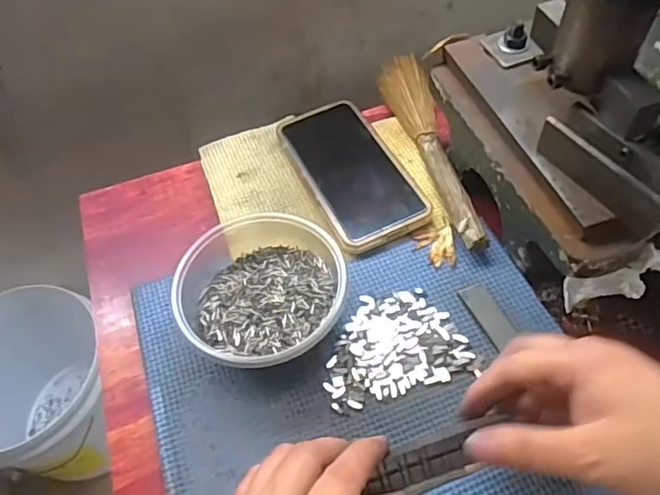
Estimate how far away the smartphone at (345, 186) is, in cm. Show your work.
Edges: (316, 108), (395, 239)
Physical size across the line of sight ≈ 12.8 cm
Size in pixels = sqrt((395 - 316)^2 + (239 - 108)^2) = 153 px
Focal length ≈ 550 px
Distance = focal length * physical size / size in pixels = 550 * 12.8 / 153 = 46.0 cm
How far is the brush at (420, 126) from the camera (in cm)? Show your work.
Edges: (397, 56), (469, 249)
Physical size across the line of sight ≈ 17.5 cm
Size in pixels = sqrt((469 - 397)^2 + (249 - 56)^2) = 206 px
Distance = focal length * physical size / size in pixels = 550 * 17.5 / 206 = 46.7 cm
